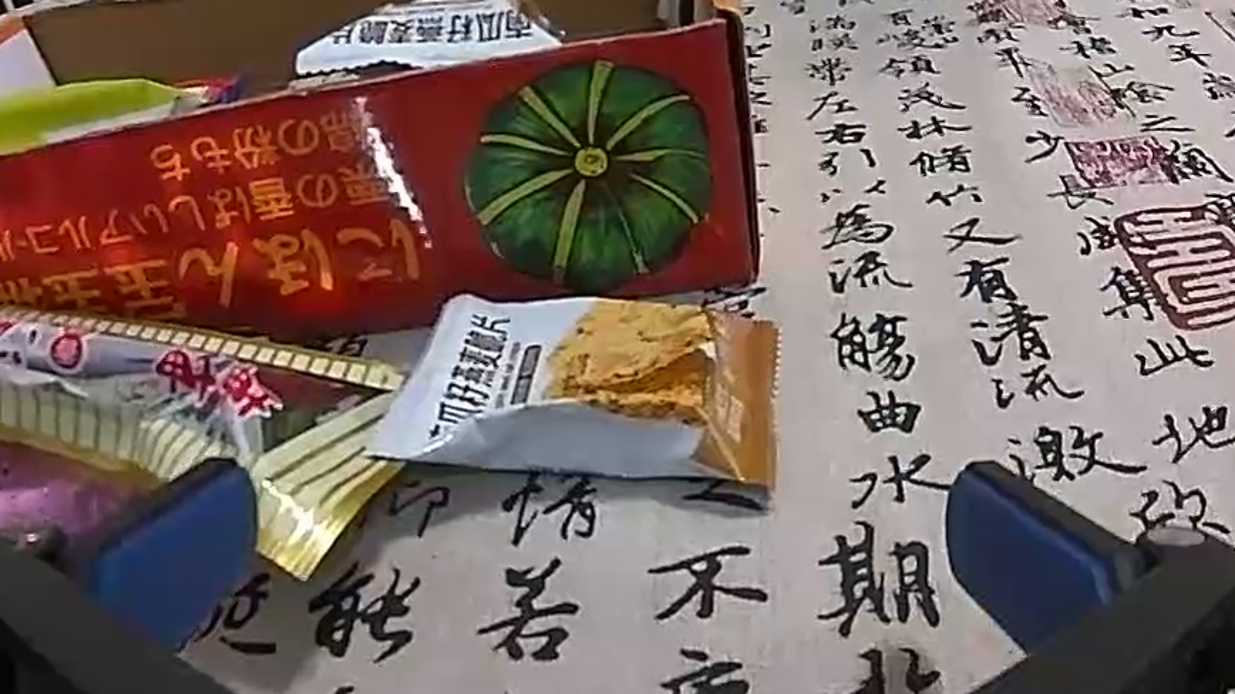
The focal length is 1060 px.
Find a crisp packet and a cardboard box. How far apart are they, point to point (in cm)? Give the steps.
Crisp packet: pixel (558, 384), depth ≈ 20.7 cm
Cardboard box: pixel (589, 165), depth ≈ 24.5 cm
Gap in the image plane ≈ 4.5 cm
Depth gap = 24.5 - 20.7 = 3.8 cm
Straight-line distance = sqrt(gap in the image plane^2 + depth gap^2) = sqrt(4.5^2 + 3.8^2) = 5.9 cm
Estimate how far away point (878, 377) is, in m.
0.220
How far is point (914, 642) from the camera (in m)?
0.157
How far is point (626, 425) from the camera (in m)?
0.199
